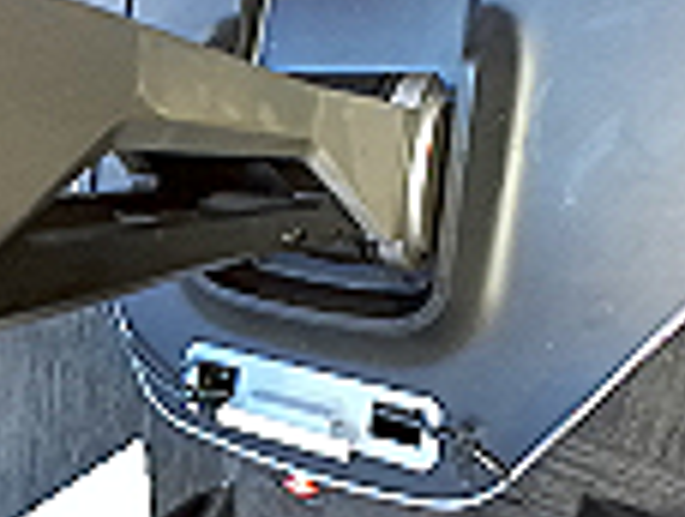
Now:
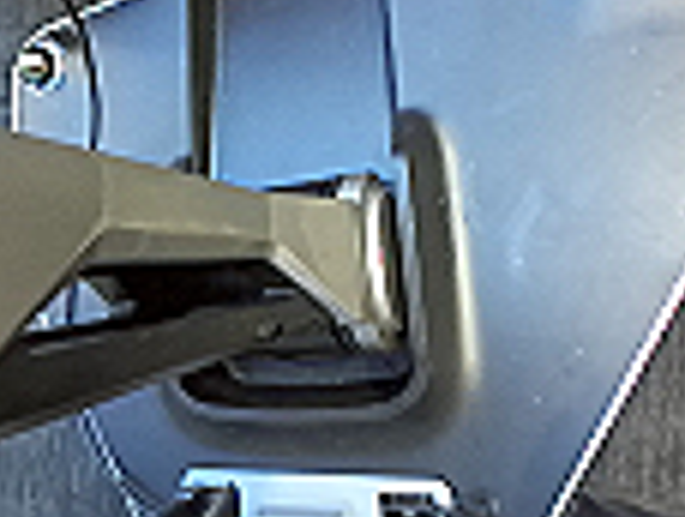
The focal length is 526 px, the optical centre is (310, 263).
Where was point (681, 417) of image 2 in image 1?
out of view
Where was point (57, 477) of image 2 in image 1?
[84, 358]
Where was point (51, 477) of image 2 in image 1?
[78, 357]
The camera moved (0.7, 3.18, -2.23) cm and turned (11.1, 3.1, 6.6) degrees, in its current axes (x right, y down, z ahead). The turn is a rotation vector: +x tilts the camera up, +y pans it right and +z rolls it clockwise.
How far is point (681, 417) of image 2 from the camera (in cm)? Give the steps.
Match in image 1: out of view, so can't triangulate
Depth by eye ≈ 58.0 cm
